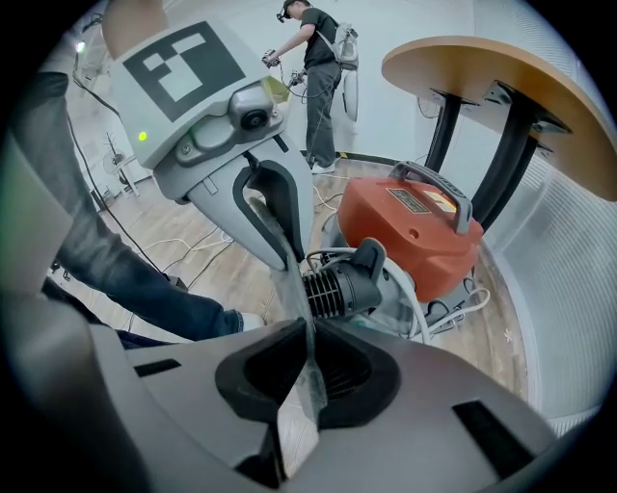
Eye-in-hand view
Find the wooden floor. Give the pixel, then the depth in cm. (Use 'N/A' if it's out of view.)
(x=223, y=261), 63.3 centimetres
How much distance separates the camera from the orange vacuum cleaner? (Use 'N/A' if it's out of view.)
Roughly 12.9 centimetres.
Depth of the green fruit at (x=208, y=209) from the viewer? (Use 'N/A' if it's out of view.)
N/A
